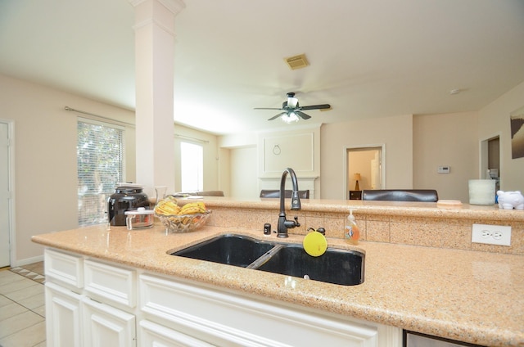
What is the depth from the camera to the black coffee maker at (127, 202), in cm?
137.4
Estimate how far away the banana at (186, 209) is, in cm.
120.7
